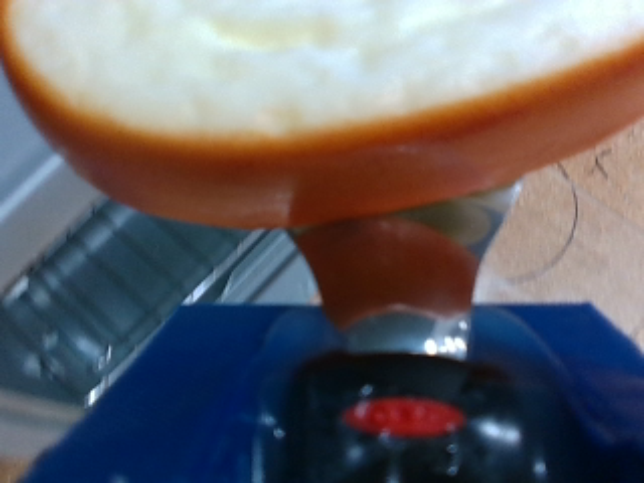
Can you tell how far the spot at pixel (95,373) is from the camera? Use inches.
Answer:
11.9
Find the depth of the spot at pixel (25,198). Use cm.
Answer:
20.5
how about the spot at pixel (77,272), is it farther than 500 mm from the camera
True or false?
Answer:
false
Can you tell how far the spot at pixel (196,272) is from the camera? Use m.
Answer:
0.313
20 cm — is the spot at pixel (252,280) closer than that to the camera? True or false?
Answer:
false
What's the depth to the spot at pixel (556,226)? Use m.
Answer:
0.431
